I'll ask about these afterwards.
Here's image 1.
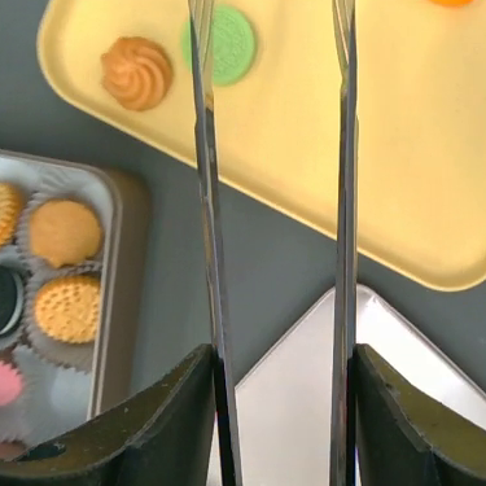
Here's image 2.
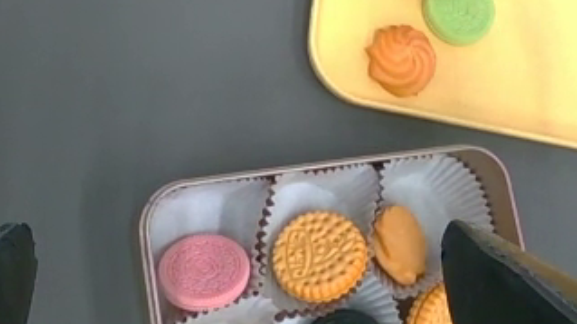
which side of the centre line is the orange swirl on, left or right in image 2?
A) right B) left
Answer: A
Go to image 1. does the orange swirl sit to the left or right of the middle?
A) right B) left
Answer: B
